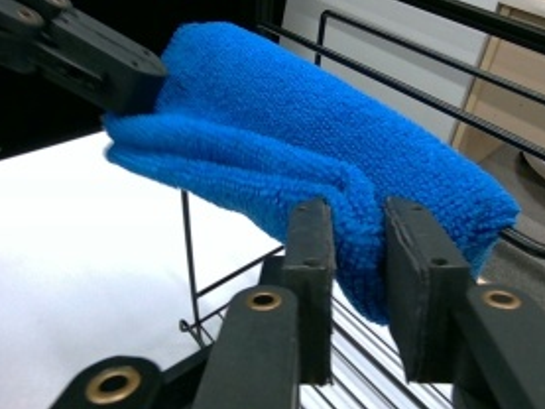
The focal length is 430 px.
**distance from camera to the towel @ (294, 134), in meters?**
Depth: 0.143 meters.

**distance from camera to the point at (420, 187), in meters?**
Depth: 0.098 meters.

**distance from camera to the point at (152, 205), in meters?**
Depth: 0.513 meters.

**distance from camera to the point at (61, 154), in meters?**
Depth: 0.577 meters.

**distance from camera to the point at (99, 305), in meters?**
Depth: 0.404 meters.

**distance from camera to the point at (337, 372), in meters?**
Depth: 0.361 meters.

